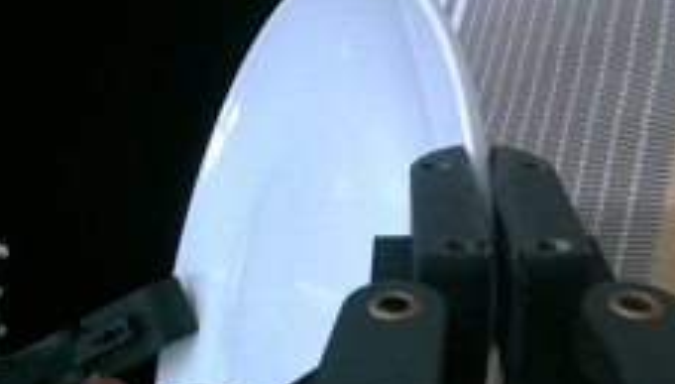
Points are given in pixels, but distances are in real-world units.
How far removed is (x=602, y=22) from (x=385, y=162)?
0.412ft

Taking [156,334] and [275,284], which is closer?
[275,284]

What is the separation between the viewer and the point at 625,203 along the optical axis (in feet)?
0.658

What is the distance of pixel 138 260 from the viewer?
42.26 inches

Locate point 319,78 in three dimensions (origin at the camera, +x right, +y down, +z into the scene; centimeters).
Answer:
(-0.5, -3.7, 21.2)

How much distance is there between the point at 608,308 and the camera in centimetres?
6.7

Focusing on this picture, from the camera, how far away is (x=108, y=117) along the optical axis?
3.344 ft

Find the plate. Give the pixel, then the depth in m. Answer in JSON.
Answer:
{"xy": [316, 194], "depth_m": 0.209}

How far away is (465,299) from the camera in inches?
3.02

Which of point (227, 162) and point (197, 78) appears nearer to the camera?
point (227, 162)

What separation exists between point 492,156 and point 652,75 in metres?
0.136

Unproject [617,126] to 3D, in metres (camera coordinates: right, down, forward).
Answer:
(0.098, -0.023, 0.216)

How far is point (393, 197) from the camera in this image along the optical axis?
17.0 cm

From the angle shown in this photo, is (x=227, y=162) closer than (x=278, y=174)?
No

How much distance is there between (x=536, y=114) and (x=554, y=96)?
0.011m

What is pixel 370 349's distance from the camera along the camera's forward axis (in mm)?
63

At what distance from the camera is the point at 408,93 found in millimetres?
168

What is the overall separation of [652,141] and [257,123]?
13.8 centimetres
